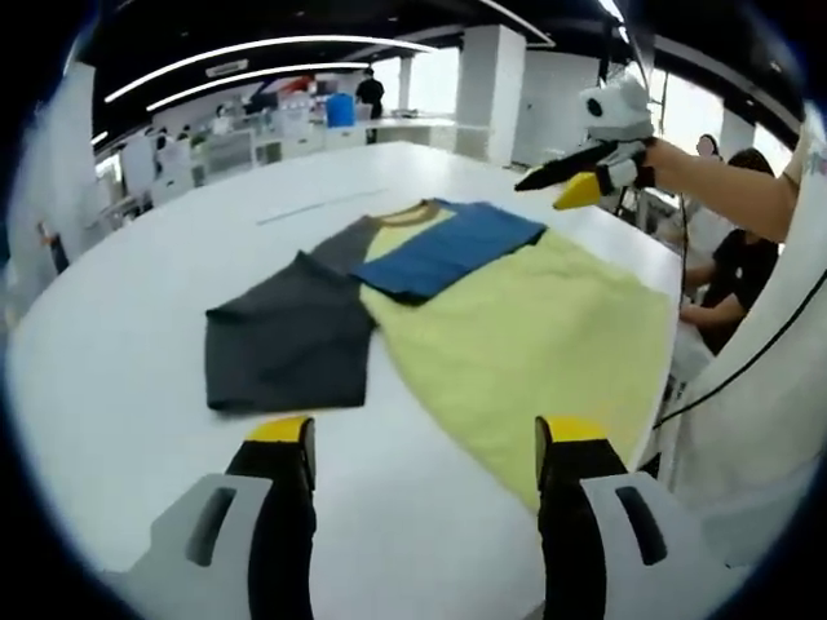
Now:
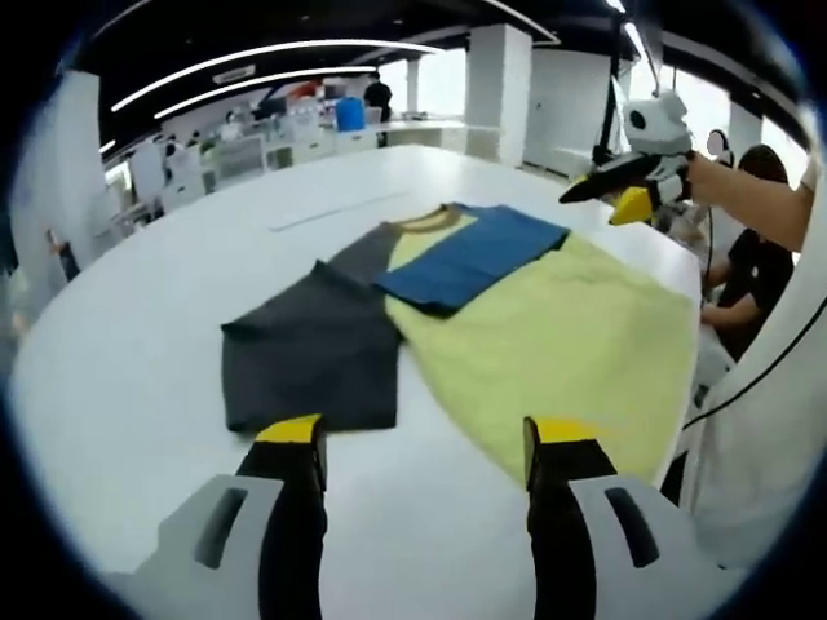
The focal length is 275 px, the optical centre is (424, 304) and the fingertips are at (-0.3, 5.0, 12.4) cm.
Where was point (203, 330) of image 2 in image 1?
[188, 317]
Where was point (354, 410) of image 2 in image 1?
[326, 390]
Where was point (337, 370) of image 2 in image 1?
[313, 353]
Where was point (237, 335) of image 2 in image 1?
[221, 319]
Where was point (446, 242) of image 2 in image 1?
[422, 235]
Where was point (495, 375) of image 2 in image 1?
[463, 361]
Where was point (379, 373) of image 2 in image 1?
[351, 357]
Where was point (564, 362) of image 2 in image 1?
[533, 352]
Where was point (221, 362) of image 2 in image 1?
[204, 345]
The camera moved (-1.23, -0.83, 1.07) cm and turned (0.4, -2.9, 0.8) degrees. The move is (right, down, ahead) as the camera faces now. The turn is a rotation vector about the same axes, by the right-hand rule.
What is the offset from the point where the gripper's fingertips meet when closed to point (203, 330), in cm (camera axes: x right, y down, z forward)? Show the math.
In image 1: (188, 317)
Lens distortion: too large to triangulate
Estimated depth ≈ 22.7 cm
Right of the camera ≈ -24.1 cm
Down from the camera ≈ 2.8 cm
Offset = (right, down, depth) − fingertips = (-24.1, 2.8, 22.7) − (-0.3, 5.0, 12.4) = (-23.8, -2.2, 10.3) cm
Between the fingers? no
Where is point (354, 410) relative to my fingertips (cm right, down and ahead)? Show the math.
In image 1: (326, 390)
Lens distortion: small
Without the rotation = (326, 390) rotated by (-0.4, 2.9, -0.8) degrees = (342, 392)
Shift in y = 392 − 410 = -18 px
Pixels from centre = 392 − 304 = 88 px
Depth = (focal length × move down − pixels from centre × move ahead) ÷ shift = (275 × (-0.83) − 88 × 1.07) ÷ (-18) = (-228.25 − 94.16) ÷ (-18) = -322.41 ÷ (-18) = 17.9 cm
Right of the camera ≈ -4.9 cm
Down from the camera ≈ 7.4 cm
Offset = (right, down, depth) − fingertips = (-4.9, 7.4, 17.9) − (-0.3, 5.0, 12.4) = (-4.6, 2.4, 5.5) cm
Between the fingers? no
